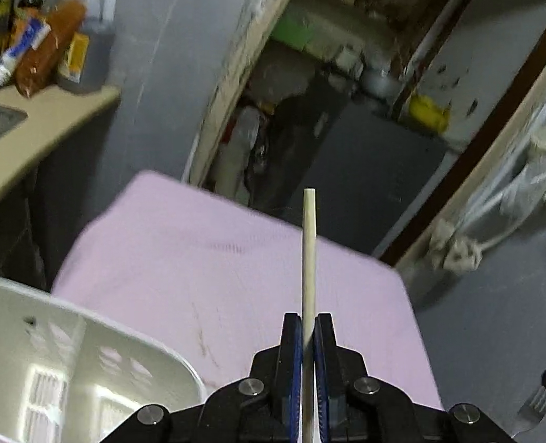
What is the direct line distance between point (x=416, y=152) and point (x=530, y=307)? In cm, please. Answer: ~72.1 cm
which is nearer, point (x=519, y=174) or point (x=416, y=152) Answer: point (x=519, y=174)
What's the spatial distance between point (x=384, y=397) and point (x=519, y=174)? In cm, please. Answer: ~84.7 cm
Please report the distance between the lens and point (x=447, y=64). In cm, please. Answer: ~134.6 cm
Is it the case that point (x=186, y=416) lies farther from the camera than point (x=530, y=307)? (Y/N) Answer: N
